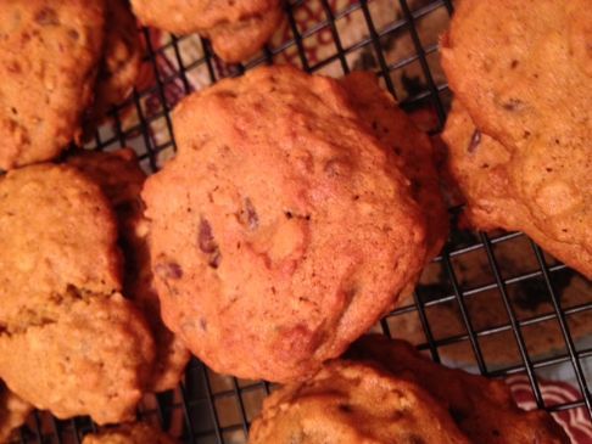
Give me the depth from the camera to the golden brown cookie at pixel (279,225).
around 22.1 centimeters
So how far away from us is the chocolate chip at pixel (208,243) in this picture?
around 23.0 centimeters
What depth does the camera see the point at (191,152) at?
around 23.6 centimeters
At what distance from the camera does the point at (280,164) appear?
around 22.1 centimeters
